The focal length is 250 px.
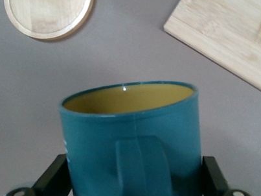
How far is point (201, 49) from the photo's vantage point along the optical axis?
32.0 centimetres

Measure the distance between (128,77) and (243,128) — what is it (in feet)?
0.563

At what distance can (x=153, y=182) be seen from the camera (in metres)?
0.100

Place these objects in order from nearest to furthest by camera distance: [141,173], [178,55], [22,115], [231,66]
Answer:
[141,173] → [231,66] → [178,55] → [22,115]

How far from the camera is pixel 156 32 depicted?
347mm

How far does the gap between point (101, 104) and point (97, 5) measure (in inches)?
9.48

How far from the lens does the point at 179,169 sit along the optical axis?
120 mm

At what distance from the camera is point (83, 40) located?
0.368 m

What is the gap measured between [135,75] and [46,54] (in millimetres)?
138

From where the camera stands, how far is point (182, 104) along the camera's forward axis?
0.377 ft

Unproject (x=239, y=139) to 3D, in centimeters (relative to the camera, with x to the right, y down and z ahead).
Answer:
(14.5, 5.5, 32.7)

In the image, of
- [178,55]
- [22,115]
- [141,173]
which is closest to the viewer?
[141,173]

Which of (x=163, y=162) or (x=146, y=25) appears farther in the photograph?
(x=146, y=25)

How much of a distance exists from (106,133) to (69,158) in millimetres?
32

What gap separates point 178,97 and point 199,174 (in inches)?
1.99

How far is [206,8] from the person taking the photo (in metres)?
0.318

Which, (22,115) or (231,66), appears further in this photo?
(22,115)

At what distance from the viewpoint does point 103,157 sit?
0.114 meters

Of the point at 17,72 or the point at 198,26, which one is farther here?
the point at 17,72

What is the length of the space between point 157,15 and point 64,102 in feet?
0.799

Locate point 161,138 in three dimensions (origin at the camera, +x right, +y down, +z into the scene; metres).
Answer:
(0.014, 0.018, 0.112)

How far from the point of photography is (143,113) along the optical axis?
10.7 cm

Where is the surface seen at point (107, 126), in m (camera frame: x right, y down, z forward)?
(-0.010, 0.012, 0.109)
